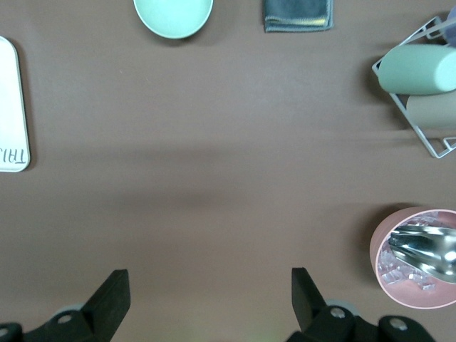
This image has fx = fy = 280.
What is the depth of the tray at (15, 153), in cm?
55.8
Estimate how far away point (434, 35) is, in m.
0.49
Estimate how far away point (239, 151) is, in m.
0.56
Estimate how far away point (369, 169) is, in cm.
55.2
